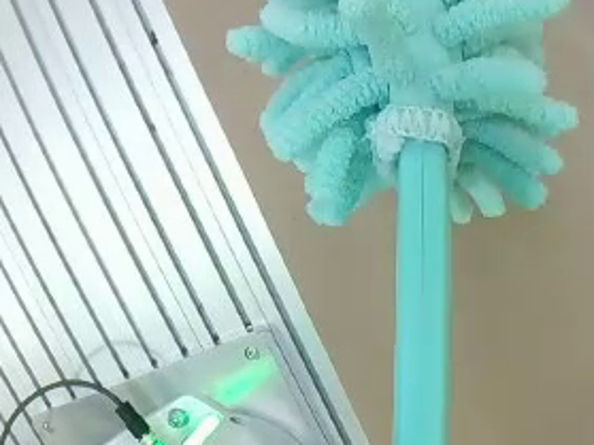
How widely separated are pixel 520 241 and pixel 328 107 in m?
0.223

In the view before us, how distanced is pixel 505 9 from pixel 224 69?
0.243 meters

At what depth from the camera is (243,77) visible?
38.0 centimetres

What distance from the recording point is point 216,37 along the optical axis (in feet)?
1.242

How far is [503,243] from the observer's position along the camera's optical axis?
0.361 m

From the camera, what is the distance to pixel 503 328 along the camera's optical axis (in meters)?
0.373

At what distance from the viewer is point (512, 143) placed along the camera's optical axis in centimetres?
16.0

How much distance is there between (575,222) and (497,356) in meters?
0.080

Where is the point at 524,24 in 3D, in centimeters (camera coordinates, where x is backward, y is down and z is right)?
(-15.8, -4.3, 4.7)

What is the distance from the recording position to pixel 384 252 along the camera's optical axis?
381 mm

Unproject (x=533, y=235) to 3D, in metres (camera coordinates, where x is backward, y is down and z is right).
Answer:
(-0.355, 0.004, 0.111)

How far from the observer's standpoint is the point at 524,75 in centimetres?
15.3

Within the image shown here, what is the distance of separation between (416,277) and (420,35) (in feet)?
0.167

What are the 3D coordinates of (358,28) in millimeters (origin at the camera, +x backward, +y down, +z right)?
(-155, -40, 12)

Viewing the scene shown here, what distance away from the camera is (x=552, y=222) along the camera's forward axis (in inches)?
13.79

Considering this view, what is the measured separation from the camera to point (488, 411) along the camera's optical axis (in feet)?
1.270
